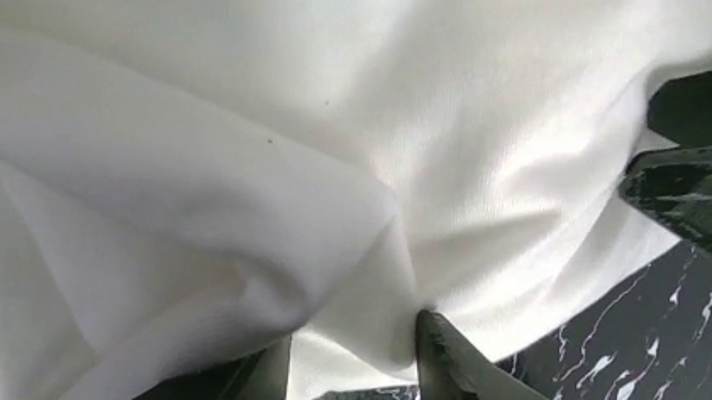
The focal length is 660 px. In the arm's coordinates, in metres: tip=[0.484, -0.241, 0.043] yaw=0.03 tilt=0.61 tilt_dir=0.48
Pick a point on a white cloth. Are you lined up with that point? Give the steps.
White cloth: at (175, 95)
Going straight down, the gripper lands at: (348, 324)
Offset right in the image ≈ -0.029 m
Offset up in the image ≈ 0.058 m
Image right, in the arm's axes = (cos(yaw), sin(yaw)) = (cos(0.03), sin(0.03)) = (1.000, 0.030)
Image up, in the arm's axes = (-sin(yaw), cos(yaw)) = (-0.030, 1.000)
Move = offset right · image right + offset up · image up = -0.029 · (1.000, 0.030) + 0.058 · (-0.030, 1.000) = (-0.031, 0.057) m
Goal = tip + move = (0.484, -0.241) + (-0.031, 0.057) = (0.453, -0.184) m
Distance to move = √((-0.031)² + 0.057²) = 0.065 m
Lined up (within 0.02 m)? 0.065 ≥ 0.02, so no
